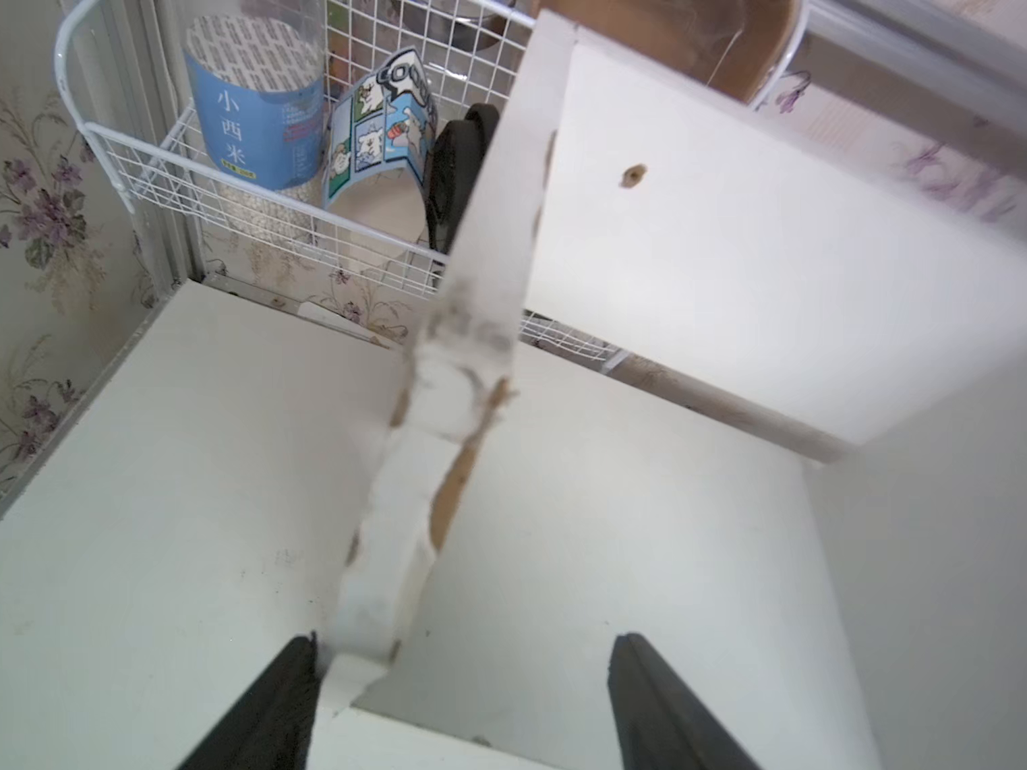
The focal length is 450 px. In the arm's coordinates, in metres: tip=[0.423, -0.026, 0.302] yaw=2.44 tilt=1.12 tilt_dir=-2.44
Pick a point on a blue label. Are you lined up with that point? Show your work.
Blue label: at (263, 130)
Where the gripper would land if lowered straight down: (338, 722)
Gap right in the image ≈ -0.090 m
Gap up in the image ≈ 0.200 m
Image right, in the arm's axes = (cos(yaw), sin(yaw)) = (cos(2.44), sin(2.44)) = (-0.764, 0.645)
Image up, in the arm's axes = (-sin(yaw), cos(yaw)) = (-0.645, -0.764)
Move = gap right × image right + gap up × image up = -0.090 × (-0.764, 0.645) + 0.200 × (-0.645, -0.764) = (-0.060, -0.211) m
New position = tip + move = (0.423, -0.026) + (-0.060, -0.211) = (0.363, -0.237) m
Length of the move = √((-0.060)² + (-0.211)²) = 0.219 m
Lined up (within 0.02 m)? 0.219 ≥ 0.02, so no
